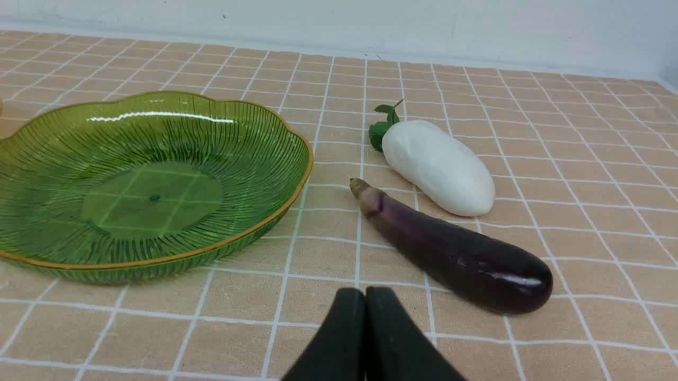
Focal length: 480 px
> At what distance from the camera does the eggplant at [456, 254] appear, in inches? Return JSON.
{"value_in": 12.1}
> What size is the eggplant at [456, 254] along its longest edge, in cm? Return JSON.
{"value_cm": 13.8}
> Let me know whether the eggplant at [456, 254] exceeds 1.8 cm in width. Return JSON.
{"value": true}
